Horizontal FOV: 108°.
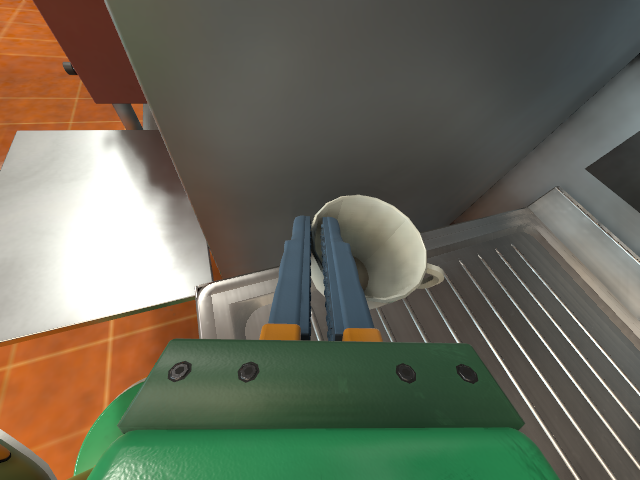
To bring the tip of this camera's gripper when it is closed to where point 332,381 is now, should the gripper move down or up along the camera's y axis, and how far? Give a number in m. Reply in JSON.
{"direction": "down", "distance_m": 0.041}

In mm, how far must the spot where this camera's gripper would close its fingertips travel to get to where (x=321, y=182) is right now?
182

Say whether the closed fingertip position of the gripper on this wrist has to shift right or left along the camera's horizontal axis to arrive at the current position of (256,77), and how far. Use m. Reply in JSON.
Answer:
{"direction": "left", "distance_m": 0.050}

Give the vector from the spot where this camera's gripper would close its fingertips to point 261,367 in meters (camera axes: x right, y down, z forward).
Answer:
(-0.011, 0.039, -0.114)

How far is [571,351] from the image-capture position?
0.34 m

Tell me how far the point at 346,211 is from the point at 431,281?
3.33 inches

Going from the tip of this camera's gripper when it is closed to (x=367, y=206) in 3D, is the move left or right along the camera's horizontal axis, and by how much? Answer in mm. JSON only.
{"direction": "right", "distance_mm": 41}

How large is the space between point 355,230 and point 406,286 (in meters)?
0.07

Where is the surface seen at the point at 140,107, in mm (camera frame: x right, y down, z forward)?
(-1384, -1021, 1781)

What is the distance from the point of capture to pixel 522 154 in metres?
0.47

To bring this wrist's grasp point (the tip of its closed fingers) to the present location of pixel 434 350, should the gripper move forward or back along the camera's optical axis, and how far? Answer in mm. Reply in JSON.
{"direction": "back", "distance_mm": 107}

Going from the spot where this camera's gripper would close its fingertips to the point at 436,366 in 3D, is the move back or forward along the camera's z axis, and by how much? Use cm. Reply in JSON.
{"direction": "back", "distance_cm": 11.1}

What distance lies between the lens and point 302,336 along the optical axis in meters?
0.08

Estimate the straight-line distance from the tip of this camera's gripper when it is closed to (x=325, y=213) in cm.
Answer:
1.2

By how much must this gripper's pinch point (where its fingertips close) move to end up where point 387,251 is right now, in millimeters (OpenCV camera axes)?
(62, 19, 33)

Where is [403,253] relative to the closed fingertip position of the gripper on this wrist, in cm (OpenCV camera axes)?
(6.9, 2.0, 1.5)

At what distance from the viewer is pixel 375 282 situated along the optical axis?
20.1 centimetres

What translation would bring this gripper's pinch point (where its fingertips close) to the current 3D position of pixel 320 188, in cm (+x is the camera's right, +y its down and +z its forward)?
(0.4, -6.7, 17.7)

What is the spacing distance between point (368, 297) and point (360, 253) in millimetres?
83

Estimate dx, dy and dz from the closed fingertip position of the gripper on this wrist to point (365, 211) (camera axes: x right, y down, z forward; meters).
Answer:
(0.040, -0.014, 0.021)
